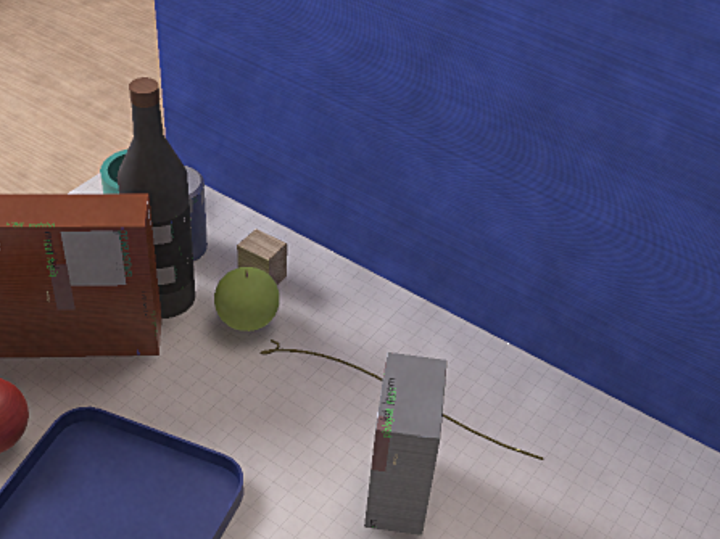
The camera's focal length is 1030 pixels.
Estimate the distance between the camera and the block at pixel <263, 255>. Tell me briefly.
Looks like 48.7 inches.
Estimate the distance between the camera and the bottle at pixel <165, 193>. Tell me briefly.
Looks like 43.5 inches.
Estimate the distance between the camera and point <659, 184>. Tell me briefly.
Looks like 42.3 inches.
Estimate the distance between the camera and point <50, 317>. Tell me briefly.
Looks like 44.4 inches.
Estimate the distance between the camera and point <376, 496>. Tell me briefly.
Looks like 39.1 inches.
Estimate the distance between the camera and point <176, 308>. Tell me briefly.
Looks like 48.2 inches.
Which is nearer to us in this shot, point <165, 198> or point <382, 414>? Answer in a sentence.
The nearer one is point <382, 414>.
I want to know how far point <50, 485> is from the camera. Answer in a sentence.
The camera is 41.0 inches from point <50, 485>.
